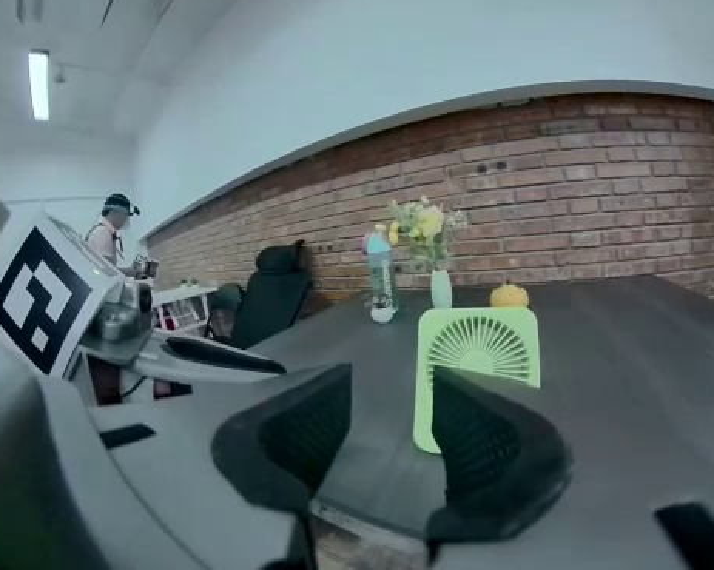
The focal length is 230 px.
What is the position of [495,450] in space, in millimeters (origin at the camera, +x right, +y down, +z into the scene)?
(41, 54, 59)

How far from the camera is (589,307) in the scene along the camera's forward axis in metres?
0.421

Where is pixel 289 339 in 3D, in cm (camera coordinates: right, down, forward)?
(-18.2, 14.7, 62.5)

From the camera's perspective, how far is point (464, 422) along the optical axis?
76 millimetres

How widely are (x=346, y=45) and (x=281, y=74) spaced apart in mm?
399

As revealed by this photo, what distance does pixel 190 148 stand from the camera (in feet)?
4.938

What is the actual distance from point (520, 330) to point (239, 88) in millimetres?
1759

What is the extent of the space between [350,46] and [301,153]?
0.524 metres

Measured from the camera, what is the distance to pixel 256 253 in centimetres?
145.0

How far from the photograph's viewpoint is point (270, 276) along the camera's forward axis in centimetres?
118.0

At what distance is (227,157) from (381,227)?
120.2cm

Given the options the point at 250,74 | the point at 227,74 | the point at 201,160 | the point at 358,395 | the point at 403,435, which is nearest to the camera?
the point at 403,435

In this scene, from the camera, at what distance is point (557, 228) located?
60.7 cm

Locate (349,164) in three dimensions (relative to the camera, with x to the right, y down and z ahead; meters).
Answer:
(-0.047, -0.542, 0.969)

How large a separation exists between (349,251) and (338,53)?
2.966 feet

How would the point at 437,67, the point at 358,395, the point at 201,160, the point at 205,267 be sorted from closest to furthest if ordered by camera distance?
1. the point at 358,395
2. the point at 437,67
3. the point at 201,160
4. the point at 205,267

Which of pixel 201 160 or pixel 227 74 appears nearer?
pixel 227 74

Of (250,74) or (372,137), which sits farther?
(250,74)

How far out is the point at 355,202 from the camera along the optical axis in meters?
1.000

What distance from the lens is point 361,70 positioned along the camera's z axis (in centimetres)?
69.8

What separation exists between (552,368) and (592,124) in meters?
0.854

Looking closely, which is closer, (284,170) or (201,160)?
(284,170)

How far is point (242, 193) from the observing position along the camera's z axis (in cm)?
141.8
